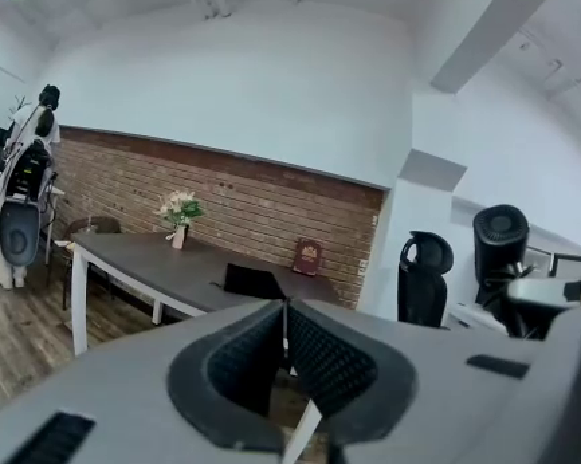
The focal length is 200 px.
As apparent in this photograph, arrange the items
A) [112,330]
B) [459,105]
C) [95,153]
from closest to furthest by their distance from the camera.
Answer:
[459,105] < [112,330] < [95,153]

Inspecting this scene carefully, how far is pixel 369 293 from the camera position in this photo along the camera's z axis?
123.5 centimetres

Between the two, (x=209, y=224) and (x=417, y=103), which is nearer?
(x=417, y=103)

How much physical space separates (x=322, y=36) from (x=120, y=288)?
2.757 metres

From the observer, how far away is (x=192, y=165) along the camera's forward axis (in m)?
1.419

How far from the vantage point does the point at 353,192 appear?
4.470ft

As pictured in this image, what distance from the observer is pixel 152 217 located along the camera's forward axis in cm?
144.8

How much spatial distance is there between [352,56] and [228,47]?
3.439 ft

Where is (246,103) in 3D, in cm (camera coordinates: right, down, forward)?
(-31.7, -91.3, 124.3)

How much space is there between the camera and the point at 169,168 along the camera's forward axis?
1431mm

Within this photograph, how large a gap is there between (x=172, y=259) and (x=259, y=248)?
0.633 meters

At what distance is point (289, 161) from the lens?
1.243 meters

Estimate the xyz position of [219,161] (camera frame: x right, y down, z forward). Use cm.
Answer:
(-54.0, -52.4, 140.6)

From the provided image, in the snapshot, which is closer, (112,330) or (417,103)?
(417,103)

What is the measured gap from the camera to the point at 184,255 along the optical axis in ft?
3.244

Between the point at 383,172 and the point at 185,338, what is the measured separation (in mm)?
1373

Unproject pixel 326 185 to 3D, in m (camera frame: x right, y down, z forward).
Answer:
(0.255, -0.319, 1.372)

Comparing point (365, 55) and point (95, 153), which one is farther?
point (95, 153)

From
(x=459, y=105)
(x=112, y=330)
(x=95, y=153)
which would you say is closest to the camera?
(x=459, y=105)

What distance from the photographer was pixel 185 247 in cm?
113.2

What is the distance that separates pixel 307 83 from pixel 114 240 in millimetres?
1556

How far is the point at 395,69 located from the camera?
116.6cm

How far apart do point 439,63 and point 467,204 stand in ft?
3.142
